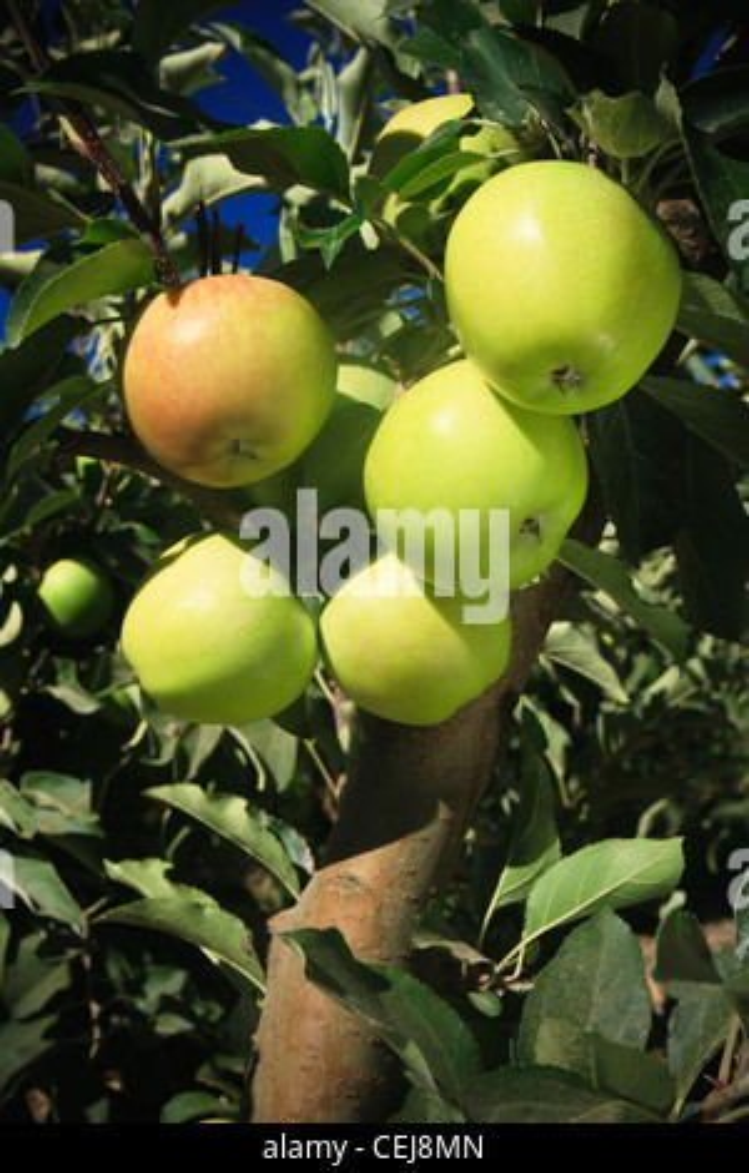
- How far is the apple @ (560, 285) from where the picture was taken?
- 448 millimeters
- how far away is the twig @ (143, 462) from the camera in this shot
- 526 millimeters
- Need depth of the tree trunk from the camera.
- 521 millimeters
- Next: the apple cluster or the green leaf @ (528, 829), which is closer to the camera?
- The apple cluster
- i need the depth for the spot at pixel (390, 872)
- 522 millimeters
